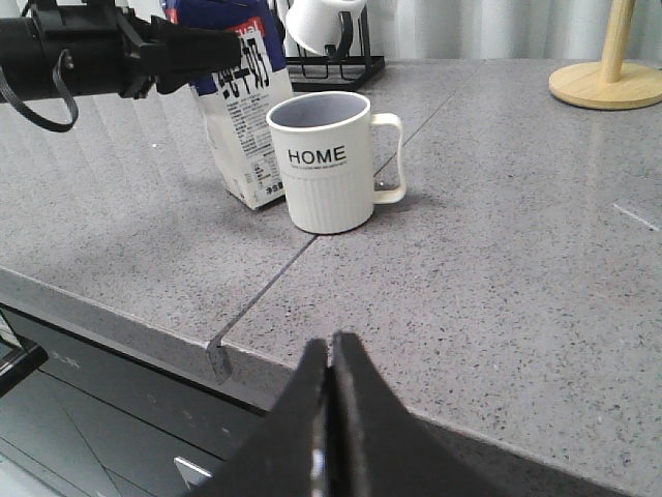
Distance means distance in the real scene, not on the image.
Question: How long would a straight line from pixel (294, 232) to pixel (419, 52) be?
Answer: ~19.5 inches.

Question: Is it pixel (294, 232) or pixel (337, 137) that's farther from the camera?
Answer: Pixel (294, 232).

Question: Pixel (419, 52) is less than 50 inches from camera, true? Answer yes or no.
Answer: Yes.

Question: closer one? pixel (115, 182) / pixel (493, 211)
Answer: Pixel (493, 211).

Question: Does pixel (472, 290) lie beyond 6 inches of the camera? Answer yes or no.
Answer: Yes.

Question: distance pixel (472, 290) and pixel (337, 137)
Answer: ~5.7 inches.

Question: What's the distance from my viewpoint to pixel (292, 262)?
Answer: ~16.0 inches.

